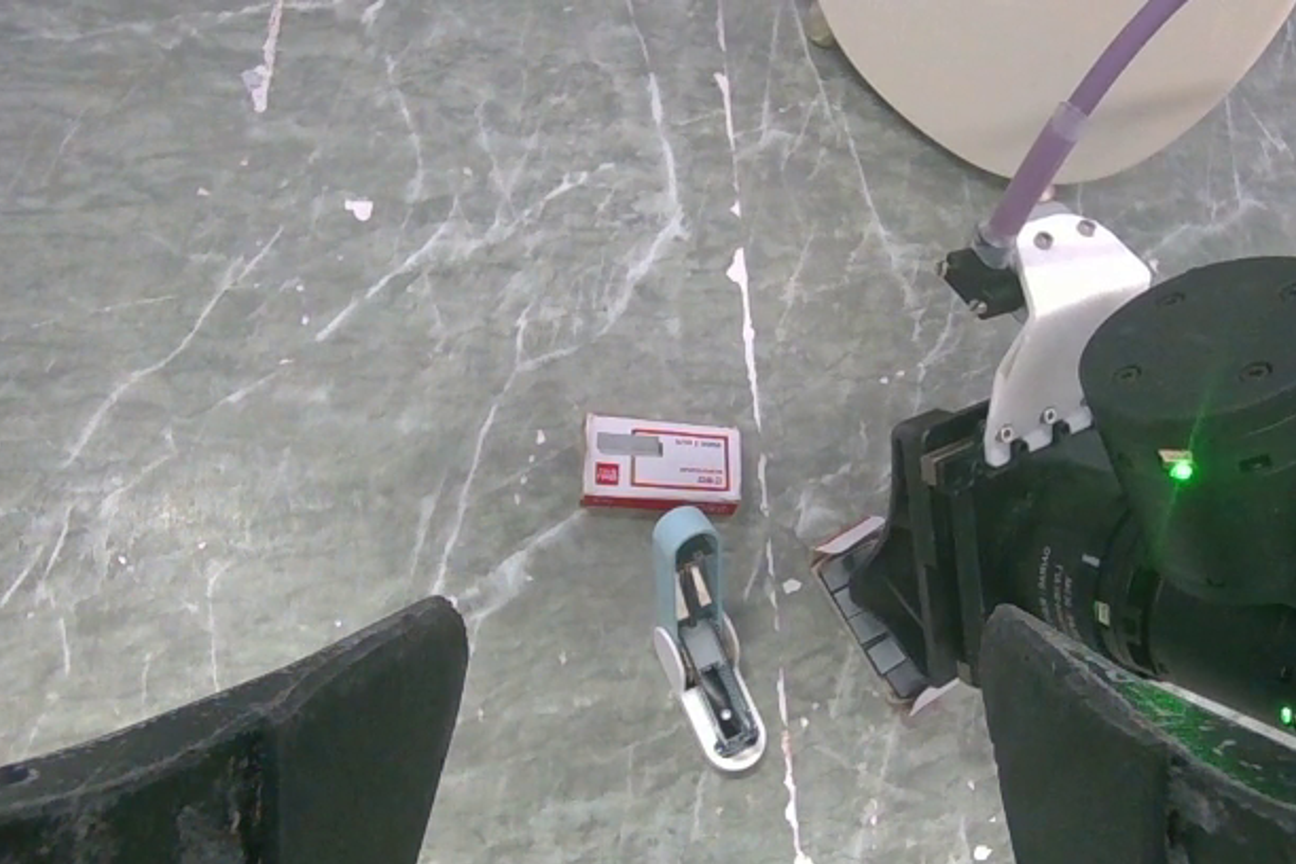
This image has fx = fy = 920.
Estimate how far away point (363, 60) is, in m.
0.440
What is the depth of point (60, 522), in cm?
33.8
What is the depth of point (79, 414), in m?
0.352
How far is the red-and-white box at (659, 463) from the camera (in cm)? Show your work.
Real span ≈ 6.8 cm
Opposite edges: (582, 458), (739, 469)
Span in pixels = sqrt((739 - 582)^2 + (469 - 458)^2) = 157 px
Depth = focal length * real span / span in pixels = 920 * 6.8 / 157 = 39.8 cm
